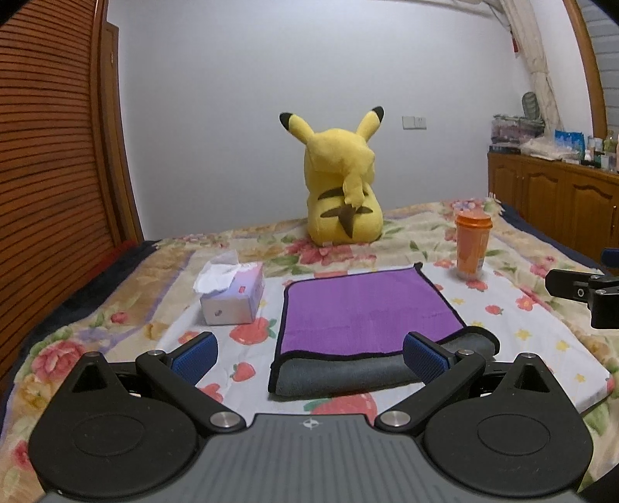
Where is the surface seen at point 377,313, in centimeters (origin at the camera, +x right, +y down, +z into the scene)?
(11.0, 7.8, 47.8)

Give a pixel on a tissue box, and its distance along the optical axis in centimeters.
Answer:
(234,296), 47.8 centimeters

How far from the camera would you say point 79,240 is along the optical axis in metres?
0.647

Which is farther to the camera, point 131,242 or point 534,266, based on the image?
point 131,242

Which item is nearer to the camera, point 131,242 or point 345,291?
point 345,291

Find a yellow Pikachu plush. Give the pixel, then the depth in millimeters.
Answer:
[341, 194], 829 millimeters

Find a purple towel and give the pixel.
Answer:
(368, 310)

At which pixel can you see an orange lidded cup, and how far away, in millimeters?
(472, 244), 521 millimeters

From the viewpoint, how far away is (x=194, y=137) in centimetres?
163.8

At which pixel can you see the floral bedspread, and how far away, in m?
[135, 294], 0.626 m

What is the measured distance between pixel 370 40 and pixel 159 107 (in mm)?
1485

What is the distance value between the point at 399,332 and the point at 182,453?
41.5 centimetres

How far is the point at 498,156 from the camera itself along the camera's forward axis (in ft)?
5.290

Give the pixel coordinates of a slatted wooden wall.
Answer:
(50, 155)

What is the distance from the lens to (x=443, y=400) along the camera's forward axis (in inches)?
2.60

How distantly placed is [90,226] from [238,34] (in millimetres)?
1560

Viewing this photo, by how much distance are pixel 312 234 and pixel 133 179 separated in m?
1.612

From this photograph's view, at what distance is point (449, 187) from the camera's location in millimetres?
1846

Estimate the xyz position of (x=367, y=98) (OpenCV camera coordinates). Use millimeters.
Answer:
(352, -1090, 1606)

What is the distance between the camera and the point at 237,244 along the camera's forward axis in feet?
3.269

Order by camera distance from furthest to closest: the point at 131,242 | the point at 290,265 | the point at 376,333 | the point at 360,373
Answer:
the point at 131,242
the point at 290,265
the point at 376,333
the point at 360,373

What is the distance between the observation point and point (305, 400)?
323 millimetres

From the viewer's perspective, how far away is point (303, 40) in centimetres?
142.5
